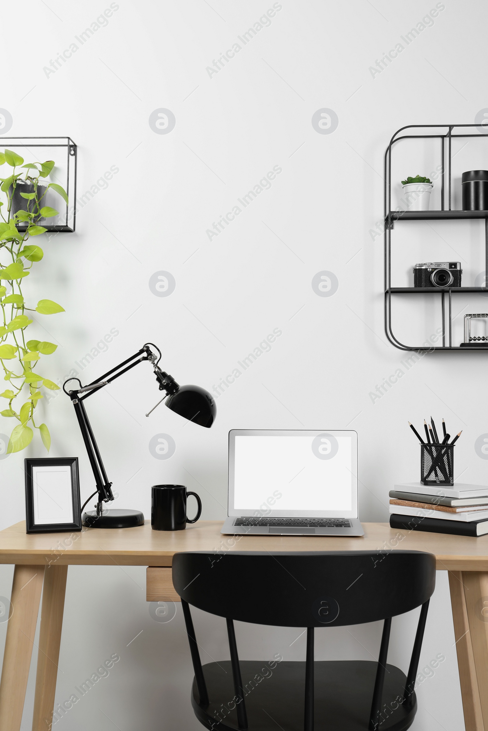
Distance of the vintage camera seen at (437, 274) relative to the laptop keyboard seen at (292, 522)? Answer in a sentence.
It's about 0.76 m.
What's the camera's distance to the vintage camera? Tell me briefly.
Roughly 2.05 m from the viewpoint.
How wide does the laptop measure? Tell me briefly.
Looks like 0.31 m.
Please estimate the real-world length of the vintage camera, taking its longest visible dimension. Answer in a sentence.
It measures roughly 0.13 m.
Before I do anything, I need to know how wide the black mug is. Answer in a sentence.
I'd put it at 0.12 m.
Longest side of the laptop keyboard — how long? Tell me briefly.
Somewhere around 0.27 m.
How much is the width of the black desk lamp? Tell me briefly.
Just about 0.36 m.
